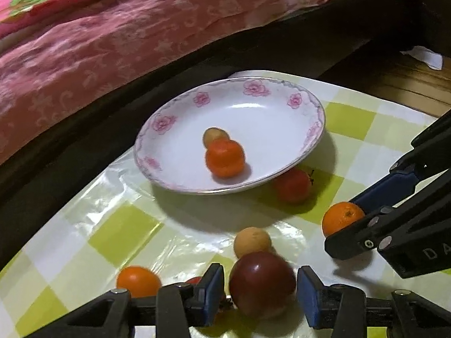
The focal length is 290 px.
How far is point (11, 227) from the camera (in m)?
0.21
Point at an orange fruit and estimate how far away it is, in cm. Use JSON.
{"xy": [138, 280], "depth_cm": 17.3}
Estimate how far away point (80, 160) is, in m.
0.26
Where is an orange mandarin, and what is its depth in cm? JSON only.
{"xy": [224, 158], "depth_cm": 23.6}
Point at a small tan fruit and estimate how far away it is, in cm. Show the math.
Position in the image: (215, 135)
Edge pixels: (202, 141), (224, 131)
Span in the image = sqrt((224 - 202)^2 + (141 - 131)^2) = 24 px
True span: about 2.3 cm
Distance from the camera = focal length * true span / span in the image = 290 * 2.3 / 24 = 27.8 cm
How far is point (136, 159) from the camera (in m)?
0.24
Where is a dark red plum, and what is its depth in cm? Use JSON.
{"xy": [261, 284], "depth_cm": 14.9}
